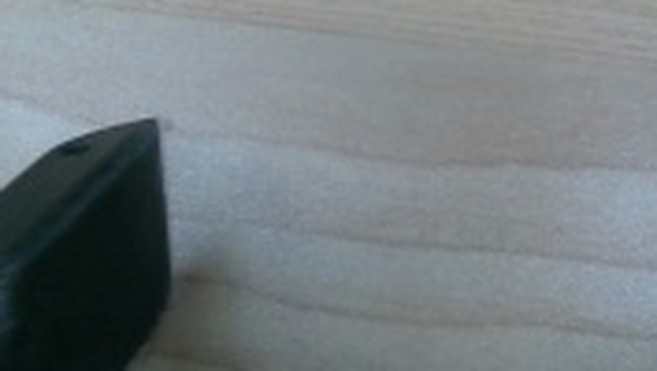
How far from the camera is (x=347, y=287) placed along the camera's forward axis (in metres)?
0.103

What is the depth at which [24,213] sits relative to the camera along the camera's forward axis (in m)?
0.072

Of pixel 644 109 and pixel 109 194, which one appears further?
pixel 644 109

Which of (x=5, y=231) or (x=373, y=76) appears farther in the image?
(x=373, y=76)

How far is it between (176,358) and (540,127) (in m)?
0.056

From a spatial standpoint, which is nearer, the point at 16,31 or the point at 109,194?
the point at 109,194

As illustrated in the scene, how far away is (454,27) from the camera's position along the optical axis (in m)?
0.118

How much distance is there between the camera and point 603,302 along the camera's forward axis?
0.098 m

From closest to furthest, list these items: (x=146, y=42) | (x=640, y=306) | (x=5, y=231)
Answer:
(x=5, y=231)
(x=640, y=306)
(x=146, y=42)

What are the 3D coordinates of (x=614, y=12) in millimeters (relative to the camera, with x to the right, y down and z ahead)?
(43, -26, 116)

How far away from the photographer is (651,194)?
0.339ft

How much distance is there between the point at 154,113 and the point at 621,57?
0.221 ft

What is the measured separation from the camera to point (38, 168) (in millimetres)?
81

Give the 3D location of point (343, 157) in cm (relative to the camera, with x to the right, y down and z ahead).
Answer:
(0.2, -0.4, 11.0)

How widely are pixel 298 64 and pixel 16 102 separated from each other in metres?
0.040

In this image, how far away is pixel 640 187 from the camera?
104 millimetres

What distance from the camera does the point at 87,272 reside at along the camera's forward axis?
76 millimetres

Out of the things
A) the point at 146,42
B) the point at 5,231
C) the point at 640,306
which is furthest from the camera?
the point at 146,42

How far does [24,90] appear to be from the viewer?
4.71 inches

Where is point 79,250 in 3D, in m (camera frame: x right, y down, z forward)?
(-0.022, 0.006, 0.074)

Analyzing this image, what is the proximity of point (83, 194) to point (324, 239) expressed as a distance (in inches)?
1.46

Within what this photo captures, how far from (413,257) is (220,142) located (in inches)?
1.23

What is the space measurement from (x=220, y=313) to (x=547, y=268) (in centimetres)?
4.1
